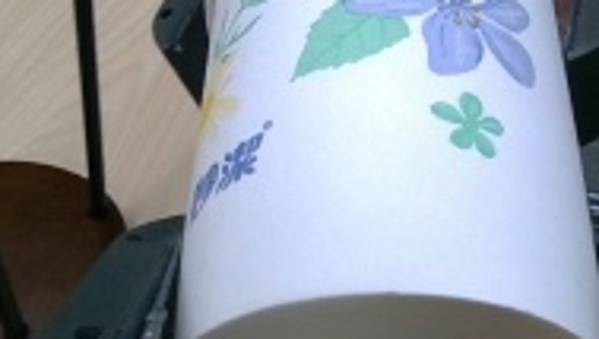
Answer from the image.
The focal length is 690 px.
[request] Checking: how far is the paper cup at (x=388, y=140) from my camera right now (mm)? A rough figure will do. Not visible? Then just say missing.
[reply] 67
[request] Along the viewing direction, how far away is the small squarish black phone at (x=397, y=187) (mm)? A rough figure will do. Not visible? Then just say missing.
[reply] missing
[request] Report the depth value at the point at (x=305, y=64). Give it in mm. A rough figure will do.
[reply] 76
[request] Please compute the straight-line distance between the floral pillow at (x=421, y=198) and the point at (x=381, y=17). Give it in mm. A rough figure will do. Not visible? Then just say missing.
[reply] missing
